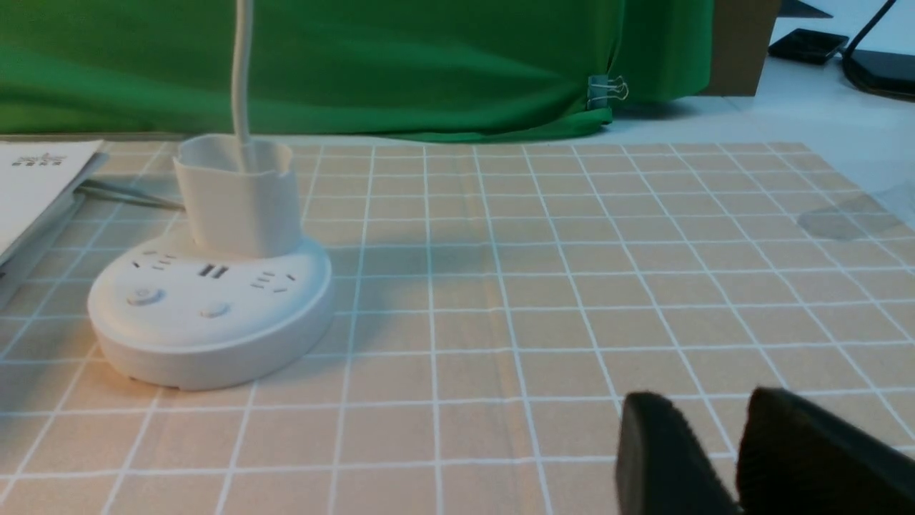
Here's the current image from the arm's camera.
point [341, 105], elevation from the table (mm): 28
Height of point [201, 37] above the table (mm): 87
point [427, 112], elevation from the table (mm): 23
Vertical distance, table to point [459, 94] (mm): 41
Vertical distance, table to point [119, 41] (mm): 84
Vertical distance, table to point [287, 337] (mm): 19
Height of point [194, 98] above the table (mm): 34
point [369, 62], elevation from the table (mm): 69
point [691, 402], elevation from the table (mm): 0
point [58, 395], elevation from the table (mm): 0
